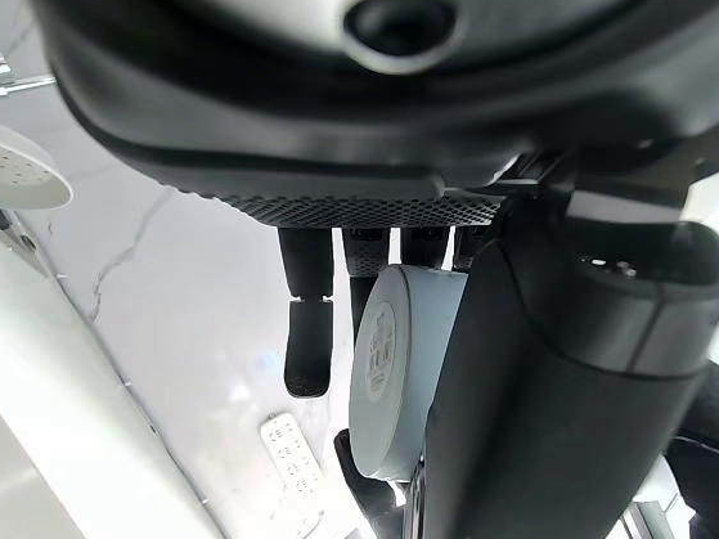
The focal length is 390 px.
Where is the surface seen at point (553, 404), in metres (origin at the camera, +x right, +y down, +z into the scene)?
(0.030, 0.021, 0.057)

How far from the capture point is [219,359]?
0.729 m

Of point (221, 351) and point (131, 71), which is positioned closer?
point (131, 71)

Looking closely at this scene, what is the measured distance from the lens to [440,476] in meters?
0.077

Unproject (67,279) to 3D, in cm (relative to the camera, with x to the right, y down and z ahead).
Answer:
(-45.6, 1.9, 66.2)

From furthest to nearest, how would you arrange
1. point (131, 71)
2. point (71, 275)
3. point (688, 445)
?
point (71, 275)
point (688, 445)
point (131, 71)

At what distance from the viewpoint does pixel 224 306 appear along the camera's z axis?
2.476 ft

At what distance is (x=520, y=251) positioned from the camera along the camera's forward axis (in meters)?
0.061

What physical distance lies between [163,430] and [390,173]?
0.747 metres

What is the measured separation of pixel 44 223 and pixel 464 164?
0.788 meters

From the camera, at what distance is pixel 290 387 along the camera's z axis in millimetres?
148

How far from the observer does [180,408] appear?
686 millimetres

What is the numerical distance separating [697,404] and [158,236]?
30.75 inches

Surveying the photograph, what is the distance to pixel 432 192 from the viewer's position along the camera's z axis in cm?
6.7

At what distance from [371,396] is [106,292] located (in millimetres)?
698

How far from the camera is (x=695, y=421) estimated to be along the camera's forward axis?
0.108 m

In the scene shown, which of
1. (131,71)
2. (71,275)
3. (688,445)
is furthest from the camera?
(71,275)

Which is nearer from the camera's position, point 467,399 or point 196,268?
point 467,399

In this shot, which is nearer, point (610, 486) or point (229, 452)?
point (610, 486)

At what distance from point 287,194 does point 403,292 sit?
47 mm

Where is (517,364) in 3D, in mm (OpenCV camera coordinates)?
(25, 15, 59)

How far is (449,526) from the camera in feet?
0.240

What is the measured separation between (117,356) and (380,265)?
2.183 ft
